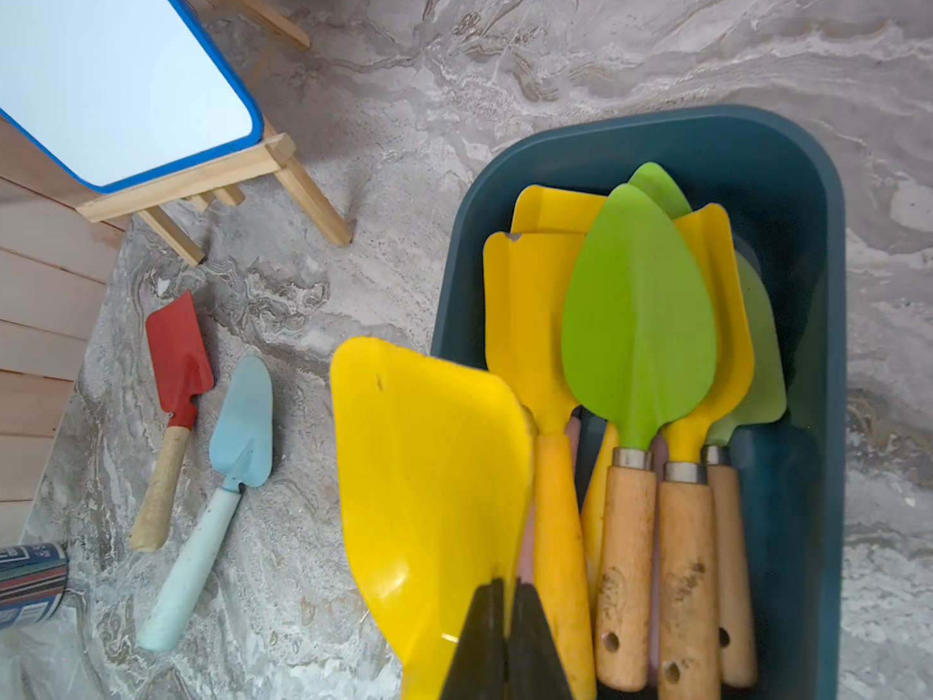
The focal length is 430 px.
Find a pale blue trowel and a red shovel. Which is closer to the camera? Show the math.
Pale blue trowel: at (241, 443), depth ≈ 32.9 cm
Red shovel: at (173, 334), depth ≈ 38.4 cm
Comparison: 32.9 < 38.4
Closer: pale blue trowel
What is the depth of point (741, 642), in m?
0.168
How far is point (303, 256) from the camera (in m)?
0.358
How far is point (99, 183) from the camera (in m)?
0.337
